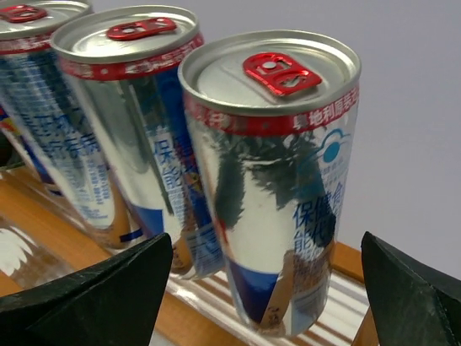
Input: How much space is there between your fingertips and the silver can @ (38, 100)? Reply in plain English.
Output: I'd put it at 11.3 centimetres.
